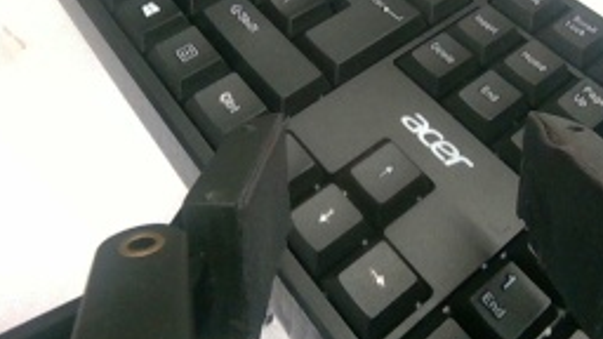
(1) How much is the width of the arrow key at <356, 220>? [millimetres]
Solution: 16 mm.
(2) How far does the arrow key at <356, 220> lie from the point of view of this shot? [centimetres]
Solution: 12.1 cm.
